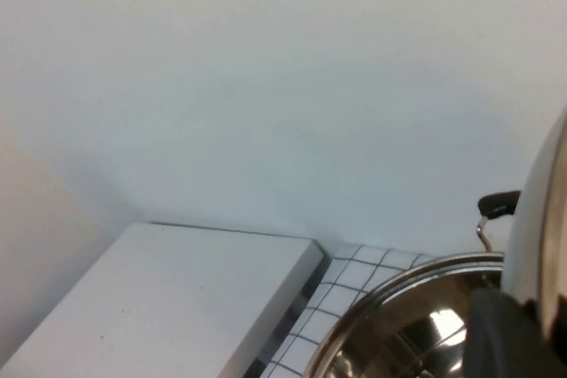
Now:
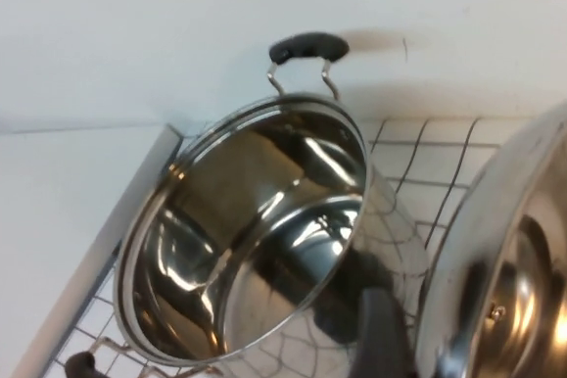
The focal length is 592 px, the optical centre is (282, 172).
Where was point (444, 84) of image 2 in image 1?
out of view
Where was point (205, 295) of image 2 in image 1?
out of view
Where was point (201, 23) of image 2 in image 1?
[388, 158]
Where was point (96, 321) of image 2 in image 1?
out of view
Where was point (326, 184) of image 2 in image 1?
hidden
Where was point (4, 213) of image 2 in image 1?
[138, 308]
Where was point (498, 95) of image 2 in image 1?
out of view
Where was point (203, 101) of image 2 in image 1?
[365, 228]
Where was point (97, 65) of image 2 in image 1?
[261, 179]
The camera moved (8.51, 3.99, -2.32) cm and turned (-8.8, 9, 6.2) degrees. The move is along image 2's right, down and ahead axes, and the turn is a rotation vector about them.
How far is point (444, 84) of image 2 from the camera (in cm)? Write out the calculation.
Same point in image 1: out of view, so can't triangulate
Estimated depth: about 52.0 cm
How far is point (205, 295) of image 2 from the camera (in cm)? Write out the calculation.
Same point in image 1: out of view, so can't triangulate
Estimated depth: about 55.6 cm
